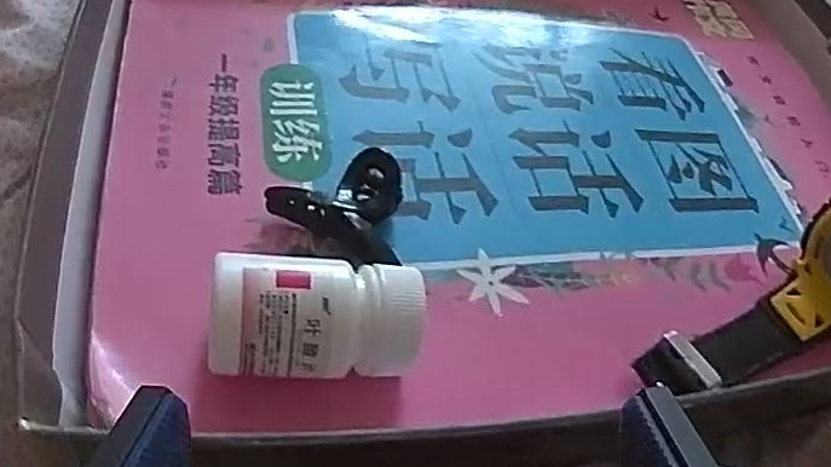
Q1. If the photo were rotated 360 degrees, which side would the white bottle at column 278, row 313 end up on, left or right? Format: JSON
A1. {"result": "left"}

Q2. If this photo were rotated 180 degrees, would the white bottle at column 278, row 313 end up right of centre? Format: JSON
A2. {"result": "yes"}

